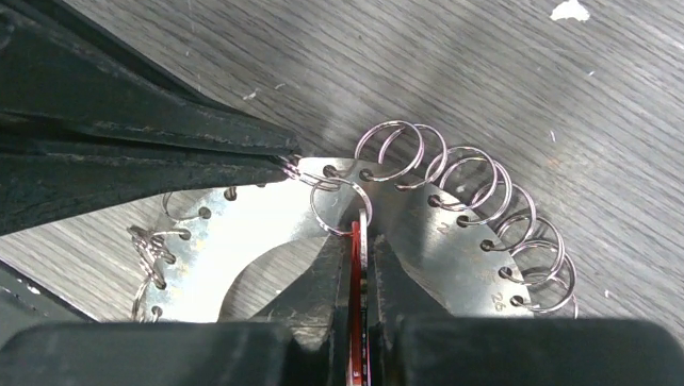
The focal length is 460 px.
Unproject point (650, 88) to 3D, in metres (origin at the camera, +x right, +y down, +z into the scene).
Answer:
(0.093, -0.031, 0.132)

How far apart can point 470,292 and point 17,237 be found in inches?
7.10

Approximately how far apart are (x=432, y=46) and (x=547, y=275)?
3.36 inches

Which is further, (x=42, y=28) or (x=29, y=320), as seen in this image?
(x=29, y=320)

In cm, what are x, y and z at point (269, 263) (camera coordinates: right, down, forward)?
(-2.7, 2.6, 17.3)

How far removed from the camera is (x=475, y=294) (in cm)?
15.3

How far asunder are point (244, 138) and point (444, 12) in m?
0.073

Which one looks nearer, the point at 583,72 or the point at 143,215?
the point at 583,72

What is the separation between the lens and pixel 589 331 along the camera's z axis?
3.3 cm

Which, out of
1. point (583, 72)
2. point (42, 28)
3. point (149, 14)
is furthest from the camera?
point (149, 14)

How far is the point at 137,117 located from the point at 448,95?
9.1cm

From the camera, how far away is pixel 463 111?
0.476 feet

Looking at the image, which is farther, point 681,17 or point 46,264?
point 46,264

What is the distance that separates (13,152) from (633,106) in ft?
0.509

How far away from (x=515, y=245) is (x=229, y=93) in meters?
0.110

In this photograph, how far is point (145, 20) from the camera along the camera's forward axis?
161 millimetres

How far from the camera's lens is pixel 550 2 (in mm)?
132

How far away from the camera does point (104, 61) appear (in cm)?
8.9

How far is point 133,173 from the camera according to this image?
0.099 metres

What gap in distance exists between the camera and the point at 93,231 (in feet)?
0.611

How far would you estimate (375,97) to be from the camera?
15.0 cm

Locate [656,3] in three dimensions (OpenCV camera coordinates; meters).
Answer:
(0.091, -0.055, 0.126)

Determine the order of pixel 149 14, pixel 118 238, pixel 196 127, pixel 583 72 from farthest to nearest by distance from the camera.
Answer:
pixel 118 238 > pixel 149 14 > pixel 583 72 > pixel 196 127
